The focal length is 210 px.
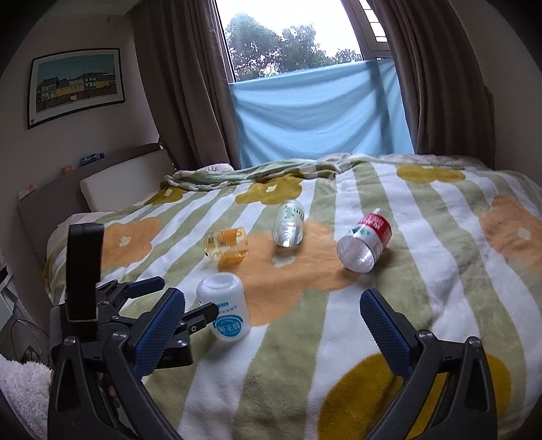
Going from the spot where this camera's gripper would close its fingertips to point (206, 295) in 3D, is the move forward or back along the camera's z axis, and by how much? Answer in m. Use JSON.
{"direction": "forward", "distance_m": 0.099}

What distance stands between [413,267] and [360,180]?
39.1cm

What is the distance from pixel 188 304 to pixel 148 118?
150.2 cm

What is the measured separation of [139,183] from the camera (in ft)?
3.457

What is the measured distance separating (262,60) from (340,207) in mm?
1090

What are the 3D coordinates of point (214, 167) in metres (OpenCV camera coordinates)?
(-0.289, -0.329, 1.007)

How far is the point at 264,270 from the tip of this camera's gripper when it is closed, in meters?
0.239

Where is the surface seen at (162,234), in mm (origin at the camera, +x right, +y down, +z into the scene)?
(-349, 11, 601)

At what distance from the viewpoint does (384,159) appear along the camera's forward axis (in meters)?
0.787

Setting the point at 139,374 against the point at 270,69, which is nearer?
the point at 139,374

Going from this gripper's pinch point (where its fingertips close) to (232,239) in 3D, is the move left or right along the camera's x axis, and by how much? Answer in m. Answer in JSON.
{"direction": "left", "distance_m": 0.077}

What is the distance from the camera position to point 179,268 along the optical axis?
0.430 m

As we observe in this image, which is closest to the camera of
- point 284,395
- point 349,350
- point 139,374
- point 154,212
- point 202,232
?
point 139,374

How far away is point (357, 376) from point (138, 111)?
1.717m

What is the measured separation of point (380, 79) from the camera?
0.833 meters

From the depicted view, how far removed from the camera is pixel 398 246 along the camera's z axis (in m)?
0.320

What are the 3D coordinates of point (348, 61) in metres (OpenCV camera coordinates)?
(0.443, -0.982, 0.843)

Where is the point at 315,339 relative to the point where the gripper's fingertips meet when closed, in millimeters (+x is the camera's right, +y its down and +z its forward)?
(49, 88, 83)

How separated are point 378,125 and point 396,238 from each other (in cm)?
99.3

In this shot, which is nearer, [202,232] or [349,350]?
[349,350]

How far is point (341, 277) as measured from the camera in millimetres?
294

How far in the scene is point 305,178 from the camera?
74.7cm

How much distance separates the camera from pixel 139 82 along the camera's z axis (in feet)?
3.369

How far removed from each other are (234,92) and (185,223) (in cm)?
94.6

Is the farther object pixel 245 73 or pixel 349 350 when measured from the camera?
pixel 245 73

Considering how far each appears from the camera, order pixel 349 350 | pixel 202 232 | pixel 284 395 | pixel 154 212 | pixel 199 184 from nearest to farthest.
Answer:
pixel 284 395 < pixel 349 350 < pixel 202 232 < pixel 154 212 < pixel 199 184

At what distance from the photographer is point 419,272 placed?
0.811 ft
